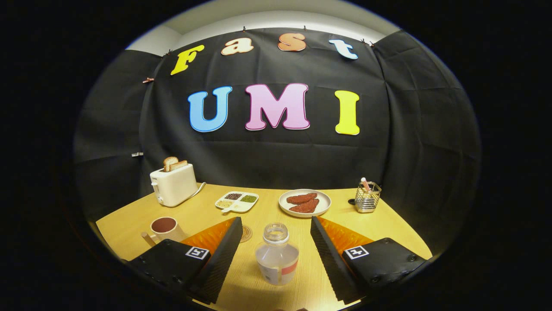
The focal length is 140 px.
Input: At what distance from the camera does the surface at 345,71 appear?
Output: I'd say 66.4 centimeters.
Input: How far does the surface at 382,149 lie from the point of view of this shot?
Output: It's 74.6 centimeters away.
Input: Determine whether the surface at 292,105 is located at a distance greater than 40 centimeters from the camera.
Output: Yes
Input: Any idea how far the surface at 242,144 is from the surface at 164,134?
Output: Somewhere around 64.0 centimeters.
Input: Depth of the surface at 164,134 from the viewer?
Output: About 76.2 centimeters.
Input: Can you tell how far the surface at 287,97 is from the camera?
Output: I'd estimate 70.2 centimeters.
